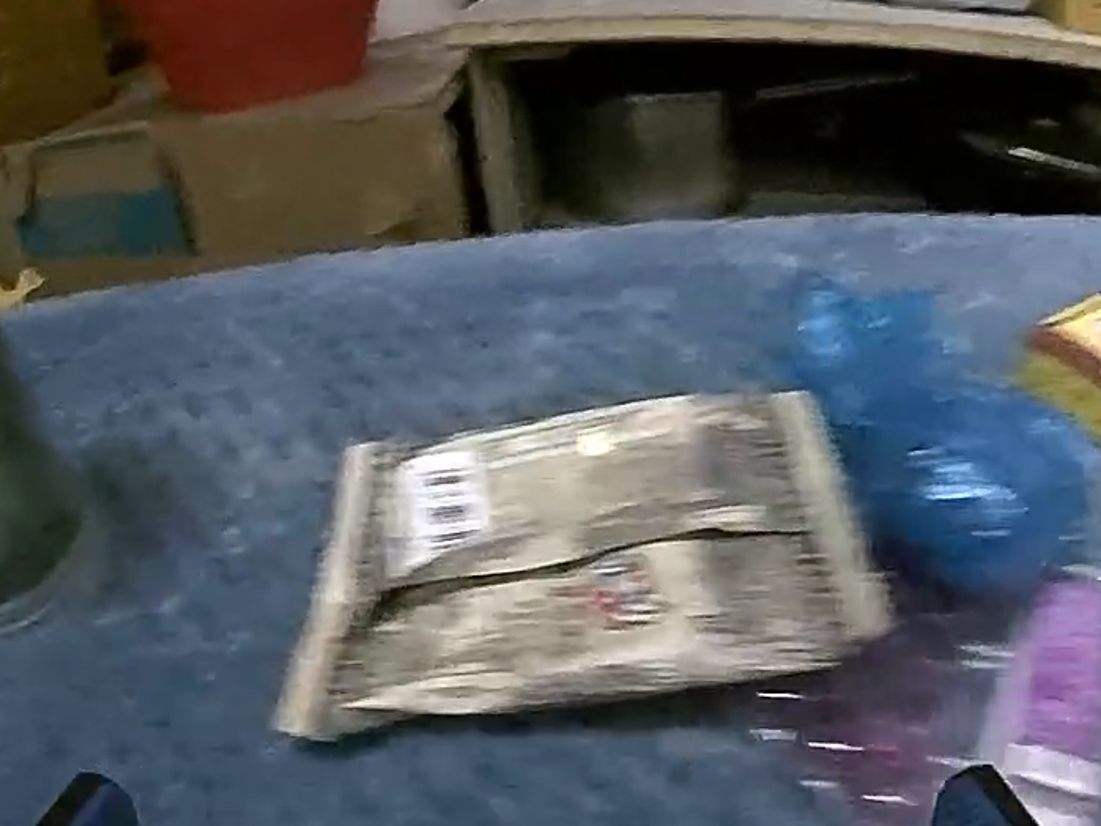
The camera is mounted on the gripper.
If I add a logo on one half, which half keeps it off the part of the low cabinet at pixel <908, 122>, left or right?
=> left
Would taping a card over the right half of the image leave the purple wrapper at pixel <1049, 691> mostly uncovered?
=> no
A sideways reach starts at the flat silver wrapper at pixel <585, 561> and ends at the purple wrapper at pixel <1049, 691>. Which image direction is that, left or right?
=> right
